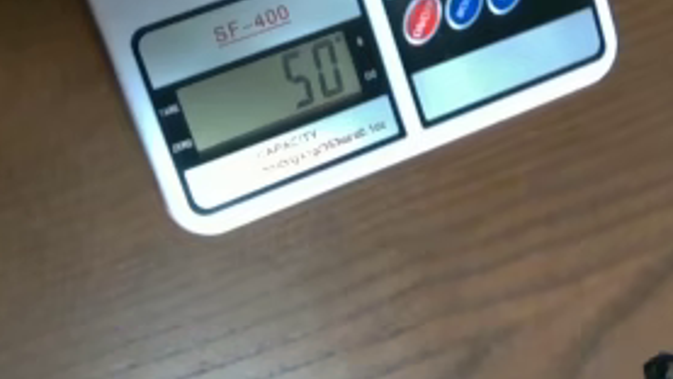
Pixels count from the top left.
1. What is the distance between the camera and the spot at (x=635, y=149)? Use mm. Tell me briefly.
Approximately 276 mm.
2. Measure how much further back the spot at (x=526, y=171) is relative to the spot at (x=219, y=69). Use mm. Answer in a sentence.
The spot at (x=526, y=171) is farther by 47 mm.
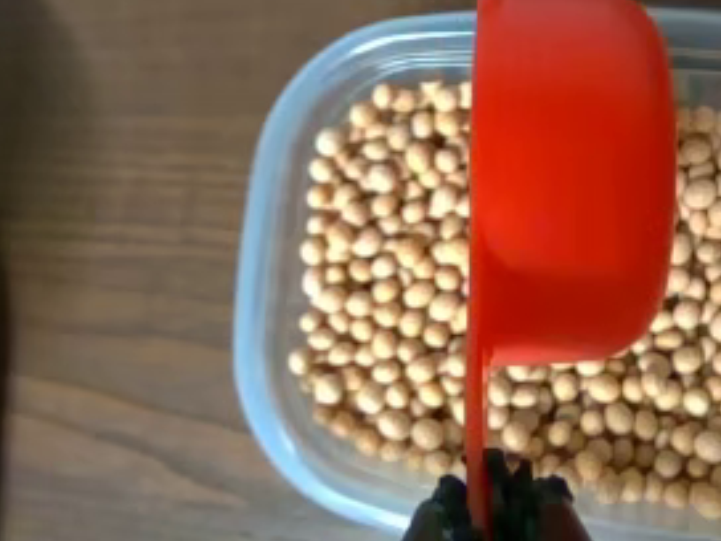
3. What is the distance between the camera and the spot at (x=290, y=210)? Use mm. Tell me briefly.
Approximately 211 mm.
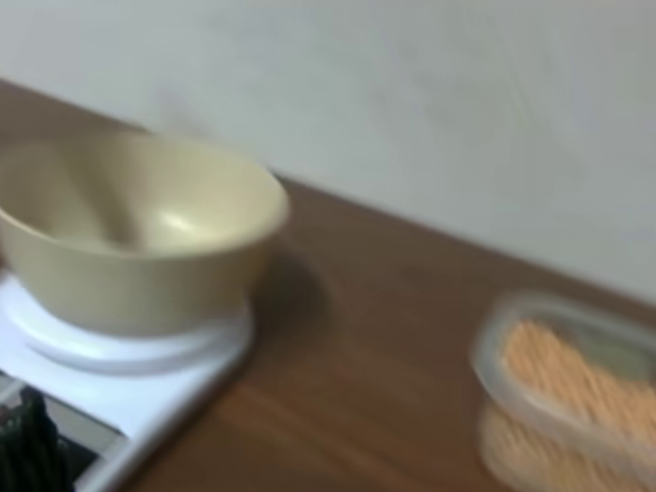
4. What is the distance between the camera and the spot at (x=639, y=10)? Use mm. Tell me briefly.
Approximately 502 mm.
